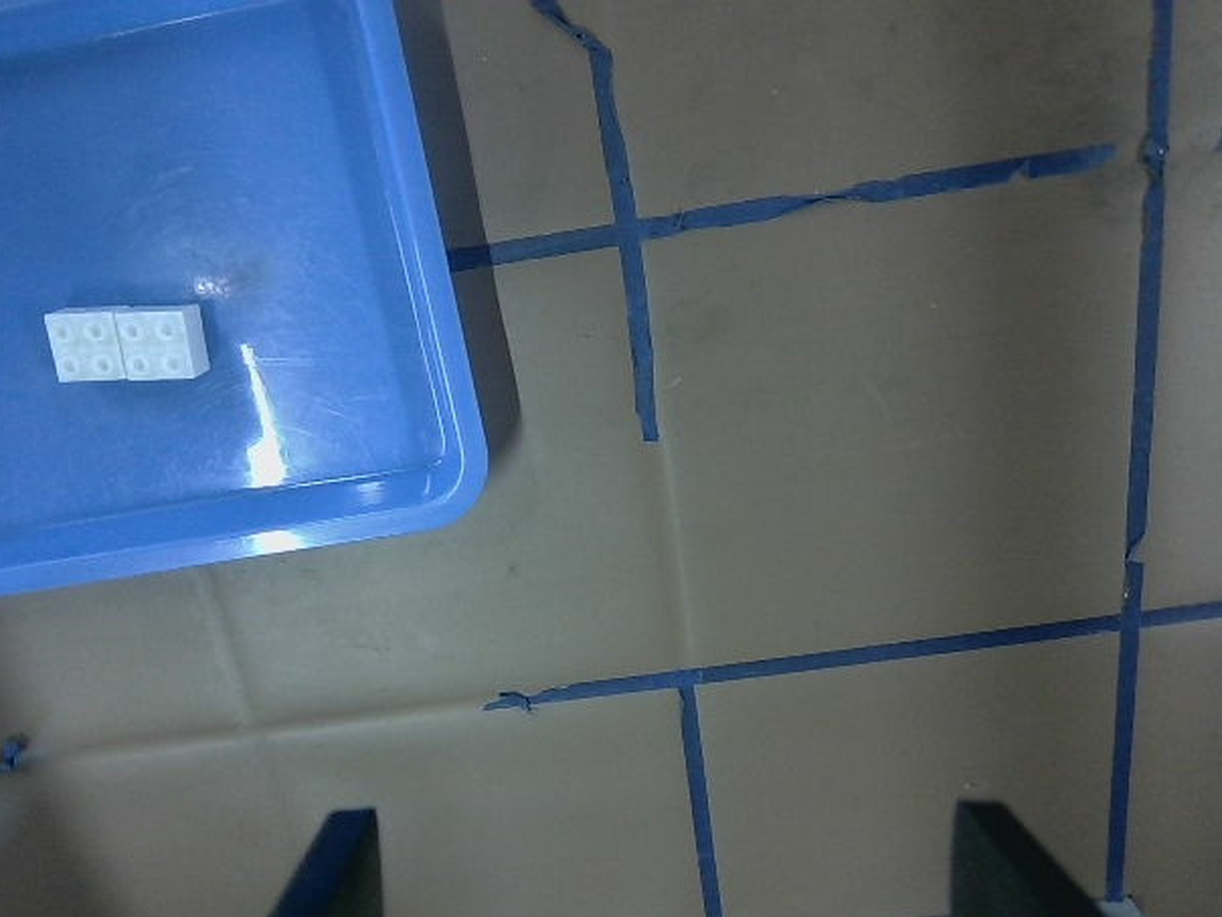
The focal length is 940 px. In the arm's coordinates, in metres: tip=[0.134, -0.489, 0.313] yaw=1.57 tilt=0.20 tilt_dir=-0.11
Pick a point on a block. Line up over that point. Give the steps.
Block: at (162, 339)
Where the gripper would land: (630, 417)
Gap right in the picture ≈ -0.217 m
Gap up in the picture ≈ 0.044 m
Picture right, in the arm's axes = (cos(yaw), sin(yaw)) = (cos(1.57), sin(1.57)) = (0.001, 1.000)
Picture up, in the arm's axes = (-sin(yaw), cos(yaw)) = (-1.000, 0.001)
Move = gap right × picture right + gap up × picture up = -0.217 × (0.001, 1.000) + 0.044 × (-1.000, 0.001) = (-0.044, -0.217) m
Goal = tip + move = (0.134, -0.489) + (-0.044, -0.217) = (0.090, -0.706) m
Distance to move = √((-0.044)² + (-0.217)²) = 0.221 m
Already lined up (within 0.02 m)? 0.221 ≥ 0.02, so no
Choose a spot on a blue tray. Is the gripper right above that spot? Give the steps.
Blue tray: at (211, 152)
Where the gripper would land: (630, 417)
Gap right in the picture ≈ -0.189 m
Gap up in the picture ≈ 0.127 m
Picture right, in the arm's axes = (cos(yaw), sin(yaw)) = (cos(1.57), sin(1.57)) = (0.001, 1.000)
Picture up, in the arm's axes = (-sin(yaw), cos(yaw)) = (-1.000, 0.001)
Move = gap right × picture right + gap up × picture up = -0.189 × (0.001, 1.000) + 0.127 × (-1.000, 0.001) = (-0.127, -0.189) m
Goal = tip + move = (0.134, -0.489) + (-0.127, -0.189) = (0.007, -0.678) m
Distance to move = √((-0.127)² + (-0.189)²) = 0.228 m
Lined up (within 0.02 m)? 0.228 ≥ 0.02, so no
